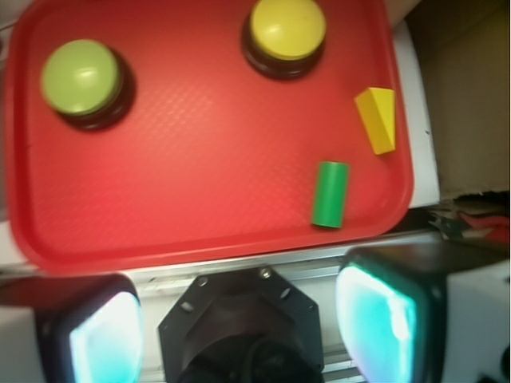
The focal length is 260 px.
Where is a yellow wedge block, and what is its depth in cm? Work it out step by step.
Pixel: (377, 119)
Edges: (374, 87), (376, 154)
Size in the image = sqrt((376 - 374)**2 + (154 - 87)**2) = 67 px
Physical size ~ 7.0 cm
Distance = focal length * physical size / size in the image = 260 * 7.0 / 67 = 27.2 cm
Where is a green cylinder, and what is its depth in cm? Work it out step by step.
Pixel: (329, 194)
Edges: (326, 227), (334, 162)
Size in the image = sqrt((334 - 326)**2 + (227 - 162)**2) = 65 px
Physical size ~ 6.5 cm
Distance = focal length * physical size / size in the image = 260 * 6.5 / 65 = 26.0 cm
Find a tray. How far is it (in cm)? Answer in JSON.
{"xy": [200, 200], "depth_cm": 27.6}
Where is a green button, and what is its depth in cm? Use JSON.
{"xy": [82, 80], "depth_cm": 23.8}
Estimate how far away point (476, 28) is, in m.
0.214
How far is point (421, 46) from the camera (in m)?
0.285
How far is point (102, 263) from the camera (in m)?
0.257
